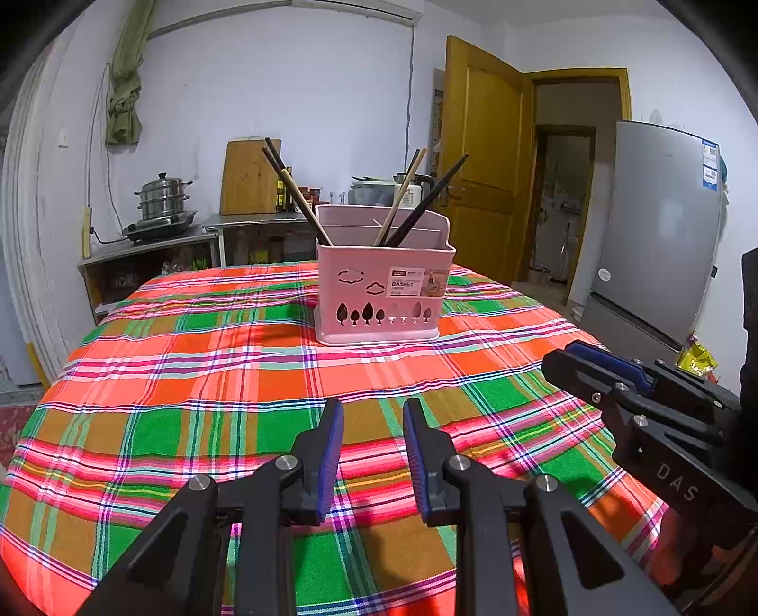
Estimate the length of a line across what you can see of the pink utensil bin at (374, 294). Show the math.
True span ≈ 13.8 cm
Edges: (318, 274), (447, 277)
Apparent span = sqrt((447 - 318)^2 + (277 - 274)^2) = 129 px
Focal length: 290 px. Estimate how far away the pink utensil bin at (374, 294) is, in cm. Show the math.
Distance = focal length * true span / apparent span = 290 * 13.8 / 129 = 31.0 cm
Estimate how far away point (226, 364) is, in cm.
25.9
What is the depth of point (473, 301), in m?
0.46
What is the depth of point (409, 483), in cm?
17.2
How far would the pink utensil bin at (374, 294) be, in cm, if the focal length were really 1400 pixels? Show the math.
Distance = focal length * true span / apparent span = 1400 * 13.8 / 129 = 149.8 cm
